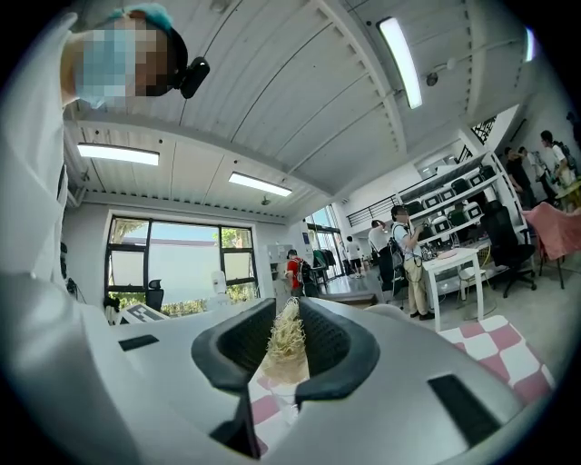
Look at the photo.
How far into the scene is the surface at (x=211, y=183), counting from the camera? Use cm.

236.3

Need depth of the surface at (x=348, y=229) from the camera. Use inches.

201.5

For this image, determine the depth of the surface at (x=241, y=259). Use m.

3.709

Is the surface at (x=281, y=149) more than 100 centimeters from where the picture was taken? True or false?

True.

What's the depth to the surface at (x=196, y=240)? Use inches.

118.6

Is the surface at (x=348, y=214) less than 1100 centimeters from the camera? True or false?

True.

